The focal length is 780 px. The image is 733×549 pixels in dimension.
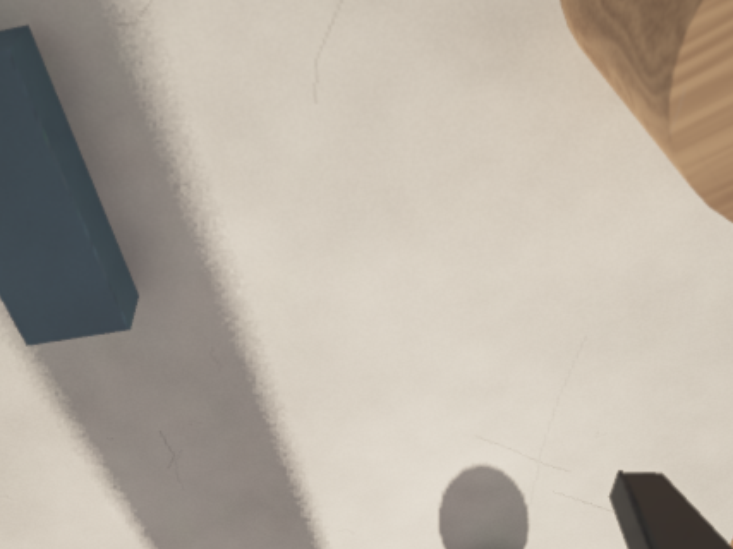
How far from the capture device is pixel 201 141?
0.177 metres

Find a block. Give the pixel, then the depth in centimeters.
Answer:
[16, 182], 16.3 centimeters

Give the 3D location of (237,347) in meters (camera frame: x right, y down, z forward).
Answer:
(-0.036, 0.020, 0.215)

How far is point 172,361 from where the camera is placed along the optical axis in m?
0.216

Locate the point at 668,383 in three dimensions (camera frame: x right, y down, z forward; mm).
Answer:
(87, 32, 235)

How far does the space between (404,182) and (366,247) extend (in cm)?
2.0

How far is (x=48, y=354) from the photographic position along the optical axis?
21.1cm

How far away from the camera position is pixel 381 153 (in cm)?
18.2

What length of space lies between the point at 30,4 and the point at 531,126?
0.111 meters

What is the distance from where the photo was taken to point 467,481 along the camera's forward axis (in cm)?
25.6

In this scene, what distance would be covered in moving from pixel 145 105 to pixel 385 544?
0.177 metres

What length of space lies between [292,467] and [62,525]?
0.083 metres

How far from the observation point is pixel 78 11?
157 mm

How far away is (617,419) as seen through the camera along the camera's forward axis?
0.243 m

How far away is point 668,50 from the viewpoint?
4.47 inches
